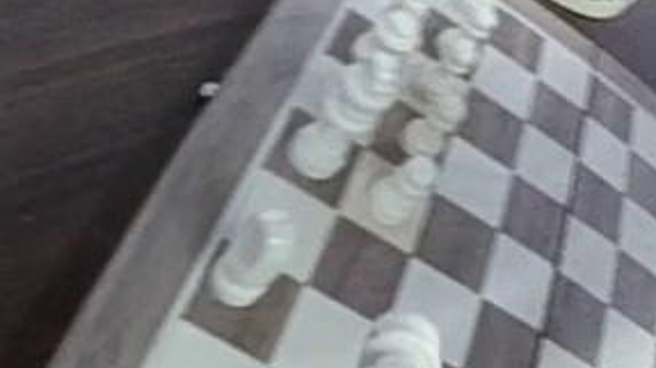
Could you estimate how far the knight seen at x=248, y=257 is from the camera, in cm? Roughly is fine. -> That's 21 cm.
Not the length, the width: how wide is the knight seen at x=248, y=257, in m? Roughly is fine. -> About 0.02 m across.
